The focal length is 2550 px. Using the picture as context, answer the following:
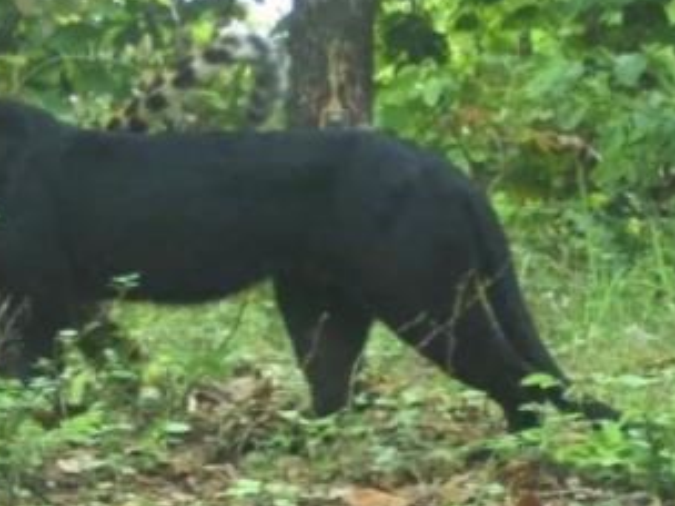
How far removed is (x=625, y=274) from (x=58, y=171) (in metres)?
2.88

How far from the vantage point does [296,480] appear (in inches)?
260

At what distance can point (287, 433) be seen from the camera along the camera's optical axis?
6985 millimetres

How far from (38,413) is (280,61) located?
286cm

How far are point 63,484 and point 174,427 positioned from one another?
341 mm

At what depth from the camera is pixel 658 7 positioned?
13.5 meters

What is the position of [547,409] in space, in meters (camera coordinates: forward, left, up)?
(6.45, -0.52, -0.39)

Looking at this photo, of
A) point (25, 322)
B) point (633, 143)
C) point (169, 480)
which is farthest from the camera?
point (633, 143)

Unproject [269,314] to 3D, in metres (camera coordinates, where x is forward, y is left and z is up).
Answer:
(10.09, 0.27, -0.24)

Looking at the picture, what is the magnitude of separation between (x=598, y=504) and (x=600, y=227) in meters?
5.20

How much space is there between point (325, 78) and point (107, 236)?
3.94m

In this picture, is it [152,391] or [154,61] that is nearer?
[152,391]

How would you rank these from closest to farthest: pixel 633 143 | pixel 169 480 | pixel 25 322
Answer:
pixel 169 480 < pixel 25 322 < pixel 633 143

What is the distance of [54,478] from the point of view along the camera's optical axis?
633 cm

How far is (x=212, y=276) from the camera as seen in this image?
8.18m

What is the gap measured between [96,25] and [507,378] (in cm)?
576

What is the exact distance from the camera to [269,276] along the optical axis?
820 cm

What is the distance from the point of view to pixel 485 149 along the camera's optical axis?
12.5m

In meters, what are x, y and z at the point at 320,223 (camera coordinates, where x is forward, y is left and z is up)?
(7.95, 0.05, 0.09)

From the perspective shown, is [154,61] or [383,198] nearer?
[383,198]

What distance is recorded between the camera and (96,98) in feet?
41.2

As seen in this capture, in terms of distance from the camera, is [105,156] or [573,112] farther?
[573,112]

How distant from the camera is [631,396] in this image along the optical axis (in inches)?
284
